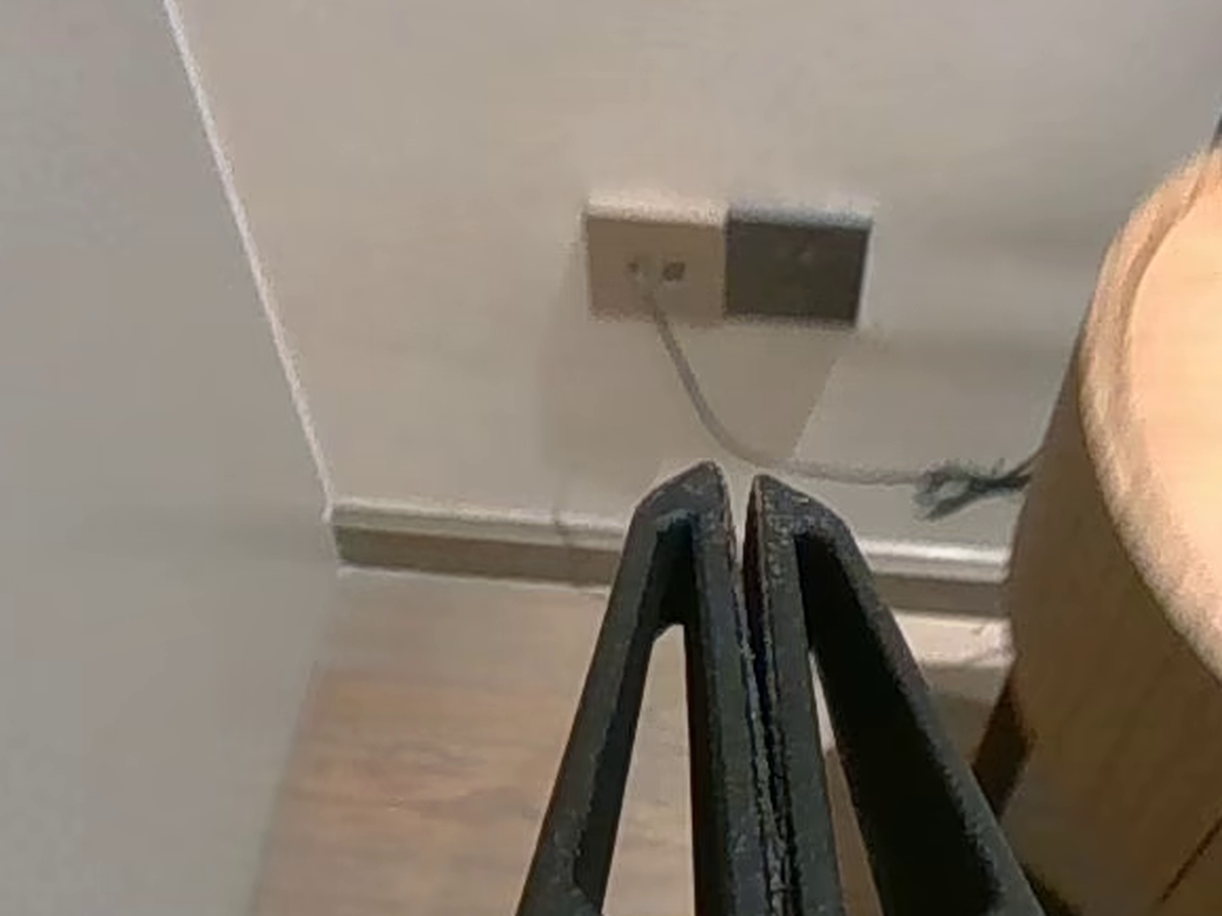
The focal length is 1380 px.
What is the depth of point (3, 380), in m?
0.616
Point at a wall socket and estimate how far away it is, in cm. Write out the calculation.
Pixel: (758, 260)
Edge pixels: (586, 253), (861, 273)
Apparent size = sqrt((861 - 586)^2 + (273 - 253)^2) = 276 px
Actual size ≈ 16.9 cm
Distance from the camera = focal length * actual size / apparent size = 1380 * 16.9 / 276 = 84.5 cm
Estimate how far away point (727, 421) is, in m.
0.974
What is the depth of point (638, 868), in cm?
99.0
